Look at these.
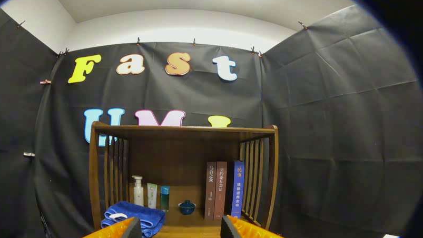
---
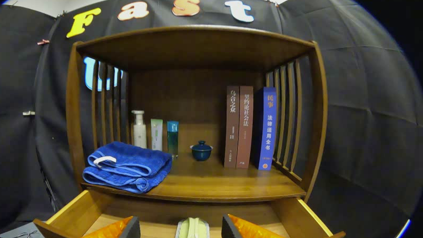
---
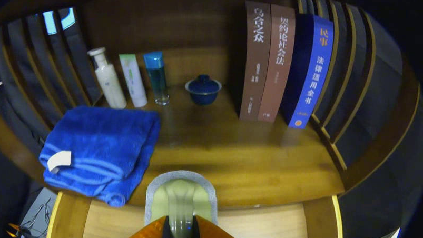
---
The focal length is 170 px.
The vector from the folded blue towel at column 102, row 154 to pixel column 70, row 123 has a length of 10.3 cm.
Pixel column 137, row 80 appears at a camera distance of 33.4 cm.
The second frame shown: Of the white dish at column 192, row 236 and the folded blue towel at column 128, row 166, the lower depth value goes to the white dish.
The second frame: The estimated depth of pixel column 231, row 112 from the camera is 48.8 cm.
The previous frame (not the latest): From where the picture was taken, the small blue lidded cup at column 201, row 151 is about 52.9 cm away.
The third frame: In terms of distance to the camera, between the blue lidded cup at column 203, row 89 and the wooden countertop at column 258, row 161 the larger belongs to the blue lidded cup.
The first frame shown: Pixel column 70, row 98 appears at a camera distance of 103.4 cm.
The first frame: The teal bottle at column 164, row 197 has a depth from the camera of 61.2 cm.
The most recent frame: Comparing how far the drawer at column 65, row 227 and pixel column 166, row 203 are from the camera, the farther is the drawer at column 65, row 227.
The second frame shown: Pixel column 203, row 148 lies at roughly 54.4 cm from the camera.
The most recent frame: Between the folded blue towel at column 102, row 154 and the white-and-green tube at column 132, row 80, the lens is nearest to the folded blue towel.
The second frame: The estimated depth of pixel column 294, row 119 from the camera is 46.0 cm.
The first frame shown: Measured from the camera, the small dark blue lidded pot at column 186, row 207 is 59.9 cm away.
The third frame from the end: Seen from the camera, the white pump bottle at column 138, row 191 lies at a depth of 59.4 cm.
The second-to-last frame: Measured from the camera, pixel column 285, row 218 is 33.3 cm away.
